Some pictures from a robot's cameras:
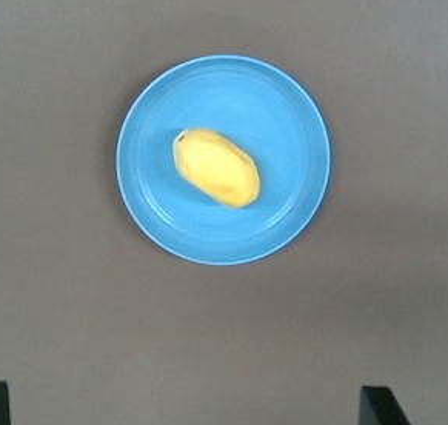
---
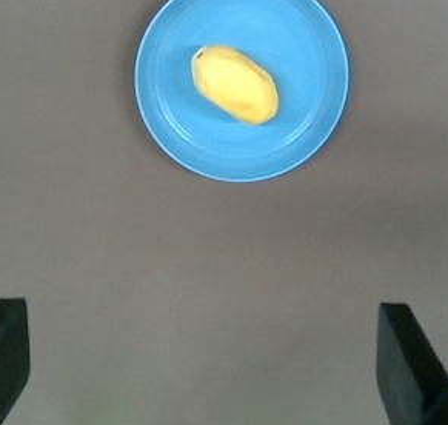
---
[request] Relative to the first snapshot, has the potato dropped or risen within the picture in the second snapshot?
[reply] risen
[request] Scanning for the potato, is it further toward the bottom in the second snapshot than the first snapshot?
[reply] no
